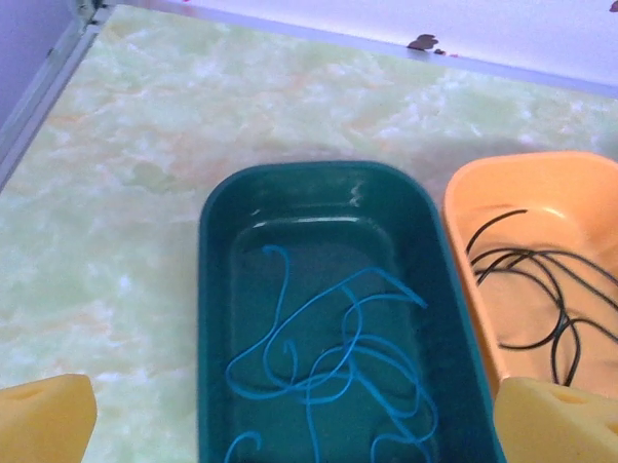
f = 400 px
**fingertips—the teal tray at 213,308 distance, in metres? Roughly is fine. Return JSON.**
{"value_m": 0.17}

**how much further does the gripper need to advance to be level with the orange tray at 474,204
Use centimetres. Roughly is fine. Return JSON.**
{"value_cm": 25}

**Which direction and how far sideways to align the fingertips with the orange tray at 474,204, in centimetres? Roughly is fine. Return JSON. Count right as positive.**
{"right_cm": 15}

